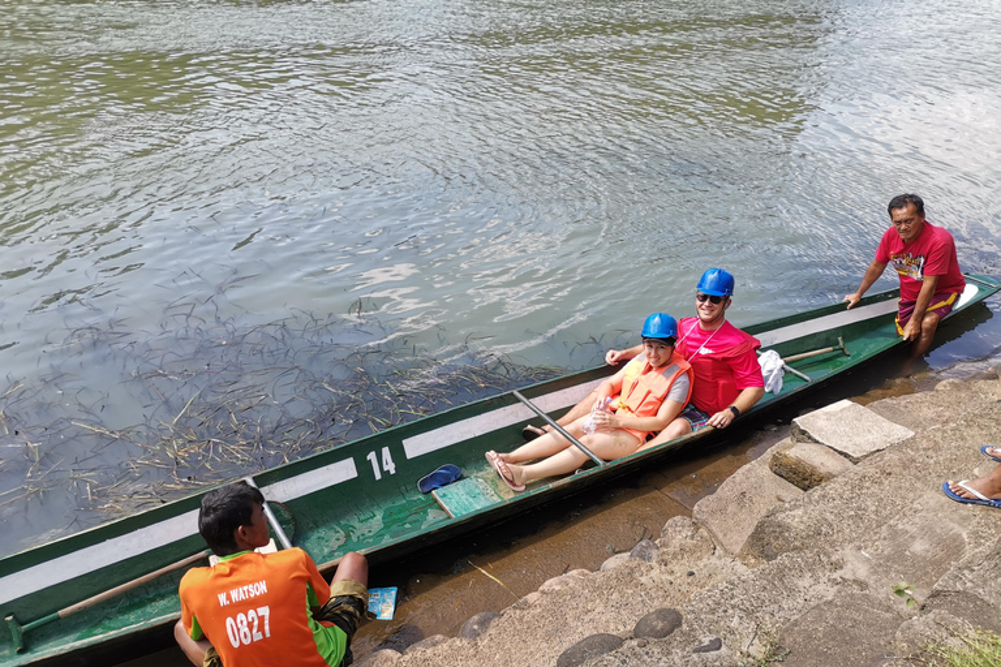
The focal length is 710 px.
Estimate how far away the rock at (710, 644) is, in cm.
359.0
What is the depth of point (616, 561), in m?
5.69
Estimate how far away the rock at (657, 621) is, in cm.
408.4
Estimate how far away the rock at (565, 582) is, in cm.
530.5
